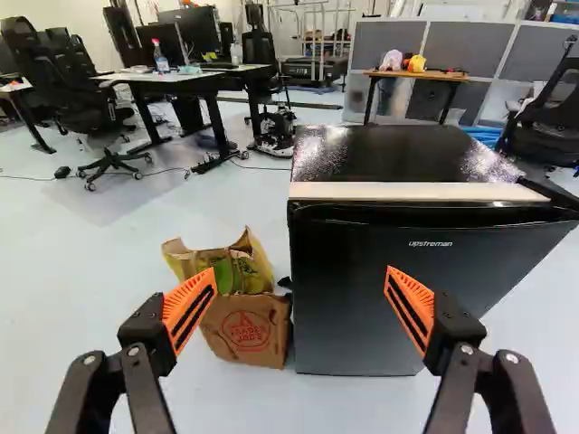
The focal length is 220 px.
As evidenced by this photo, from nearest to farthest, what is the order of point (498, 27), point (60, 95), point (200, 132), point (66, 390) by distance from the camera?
point (66, 390) → point (60, 95) → point (498, 27) → point (200, 132)

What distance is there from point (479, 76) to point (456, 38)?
0.501m

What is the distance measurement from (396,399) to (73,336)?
1384 millimetres

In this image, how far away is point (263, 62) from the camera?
2.211 metres

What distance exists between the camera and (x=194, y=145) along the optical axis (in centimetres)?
270.0

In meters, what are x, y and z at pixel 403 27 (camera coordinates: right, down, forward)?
(1.128, -2.116, 2.261)

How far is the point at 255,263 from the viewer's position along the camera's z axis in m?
0.961

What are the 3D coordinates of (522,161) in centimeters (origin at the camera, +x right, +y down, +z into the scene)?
(168.7, -48.2, 158.7)

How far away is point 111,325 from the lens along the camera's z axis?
0.979 m

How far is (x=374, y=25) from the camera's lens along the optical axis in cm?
234.6

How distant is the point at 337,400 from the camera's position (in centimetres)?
77.8

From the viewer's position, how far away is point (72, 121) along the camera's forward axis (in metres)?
1.605

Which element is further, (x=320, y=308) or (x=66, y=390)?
(x=320, y=308)

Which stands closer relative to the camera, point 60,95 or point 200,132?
point 60,95

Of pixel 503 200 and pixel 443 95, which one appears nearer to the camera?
pixel 503 200

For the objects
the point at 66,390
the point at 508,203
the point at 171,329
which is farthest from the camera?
the point at 508,203

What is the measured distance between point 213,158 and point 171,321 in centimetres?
228.6

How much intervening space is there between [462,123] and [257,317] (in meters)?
3.346

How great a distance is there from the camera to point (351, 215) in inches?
13.14

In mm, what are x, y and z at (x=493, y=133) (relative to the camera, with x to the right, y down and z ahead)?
(2238, -1056, 2434)

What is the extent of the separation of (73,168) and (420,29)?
395.9cm

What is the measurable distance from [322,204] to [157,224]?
1582 mm

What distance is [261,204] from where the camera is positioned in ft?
5.572
